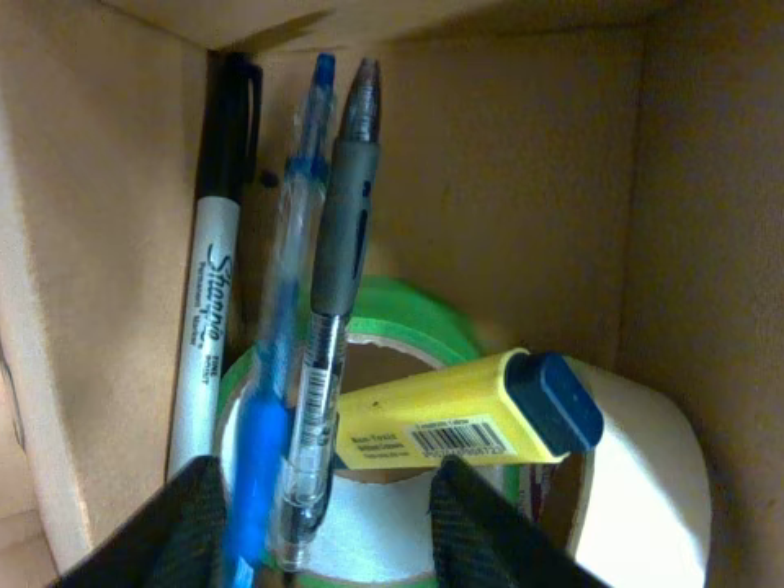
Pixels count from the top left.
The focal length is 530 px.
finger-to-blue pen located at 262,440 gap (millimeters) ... 46
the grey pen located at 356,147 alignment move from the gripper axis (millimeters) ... right by 5, then up by 49
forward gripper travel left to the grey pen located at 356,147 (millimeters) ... 54
